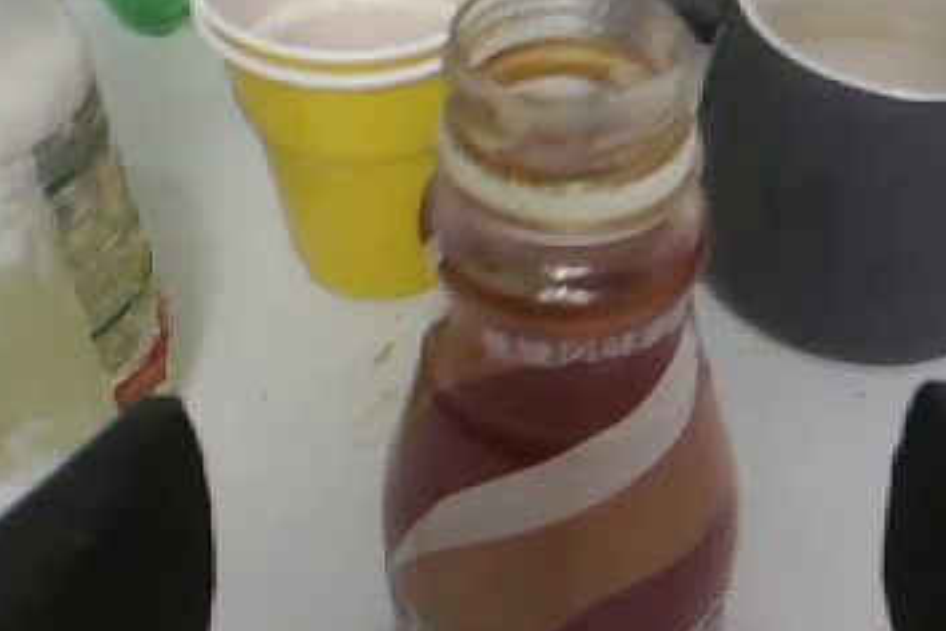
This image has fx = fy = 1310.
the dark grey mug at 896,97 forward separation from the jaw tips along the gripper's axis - 14.2 centimetres
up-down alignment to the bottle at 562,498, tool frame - 2.9 centimetres down
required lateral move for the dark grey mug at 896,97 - right
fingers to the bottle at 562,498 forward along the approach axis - 4.0 centimetres
